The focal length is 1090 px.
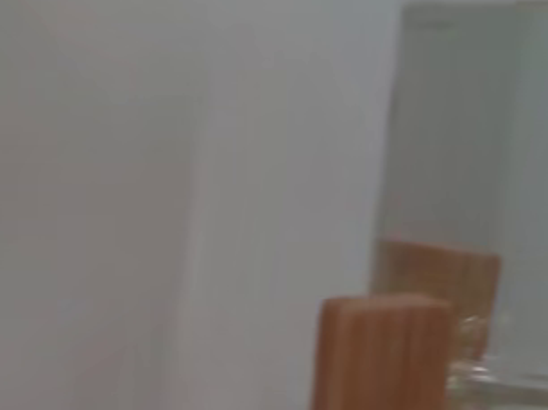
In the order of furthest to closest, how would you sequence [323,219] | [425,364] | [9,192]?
1. [323,219]
2. [9,192]
3. [425,364]

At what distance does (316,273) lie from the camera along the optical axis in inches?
24.46

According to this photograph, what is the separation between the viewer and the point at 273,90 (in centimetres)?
56.7

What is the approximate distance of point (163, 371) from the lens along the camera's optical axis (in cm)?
53.4

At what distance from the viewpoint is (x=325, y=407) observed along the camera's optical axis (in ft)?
0.898

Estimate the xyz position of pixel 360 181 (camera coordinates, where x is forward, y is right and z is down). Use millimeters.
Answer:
(641, 50, -13)

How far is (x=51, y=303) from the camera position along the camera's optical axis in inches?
18.58

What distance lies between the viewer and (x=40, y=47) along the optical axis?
0.446m

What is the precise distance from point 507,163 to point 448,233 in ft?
0.085

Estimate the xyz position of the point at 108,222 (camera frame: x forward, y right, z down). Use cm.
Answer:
(49.0, -7.5, 0.8)

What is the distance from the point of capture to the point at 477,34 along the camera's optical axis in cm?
30.5

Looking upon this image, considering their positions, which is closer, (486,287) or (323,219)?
(486,287)

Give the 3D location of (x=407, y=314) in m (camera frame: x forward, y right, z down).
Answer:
(0.280, 0.034, 0.028)

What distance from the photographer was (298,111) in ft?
1.922

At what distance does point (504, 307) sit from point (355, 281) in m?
0.357

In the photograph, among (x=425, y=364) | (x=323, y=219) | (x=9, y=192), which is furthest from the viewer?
(x=323, y=219)

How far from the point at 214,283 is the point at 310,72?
0.125m

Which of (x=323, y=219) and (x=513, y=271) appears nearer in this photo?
(x=513, y=271)

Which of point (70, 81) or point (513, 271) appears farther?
point (70, 81)

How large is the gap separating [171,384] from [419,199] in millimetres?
255

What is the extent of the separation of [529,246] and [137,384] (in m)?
0.272

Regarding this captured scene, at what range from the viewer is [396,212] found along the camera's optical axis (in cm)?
32.9

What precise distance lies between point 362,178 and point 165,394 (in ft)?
0.604
